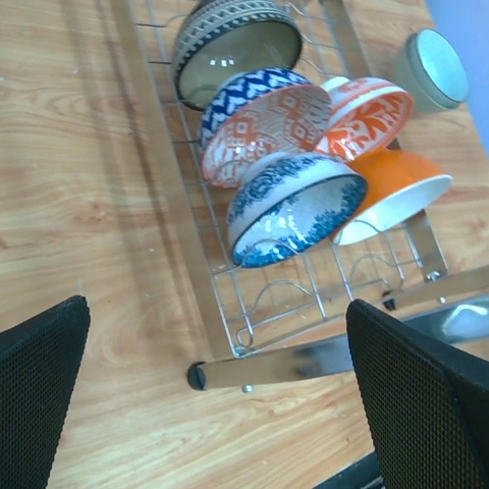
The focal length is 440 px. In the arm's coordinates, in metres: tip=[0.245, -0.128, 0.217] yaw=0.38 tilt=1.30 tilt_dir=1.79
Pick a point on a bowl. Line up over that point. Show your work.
Bowl: pixel (283, 224)
Where the gripper would land: (77, 368)
Offset right in the picture ≈ 0.153 m
Offset up in the picture ≈ 0.132 m
Picture right, in the arm's axes = (cos(yaw), sin(yaw)) = (cos(0.38), sin(0.38)) = (0.929, 0.371)
Picture up, in the arm's axes = (-sin(yaw), cos(yaw)) = (-0.371, 0.929)
Move = offset right × picture right + offset up × picture up = 0.153 × (0.929, 0.371) + 0.132 × (-0.371, 0.929) = (0.093, 0.179) m
Goal = tip + move = (0.245, -0.128) + (0.093, 0.179) = (0.338, 0.051) m
Length of the move = √(0.093² + 0.179²) = 0.202 m
Already lined up (within 0.02 m)? 0.202 ≥ 0.02, so no
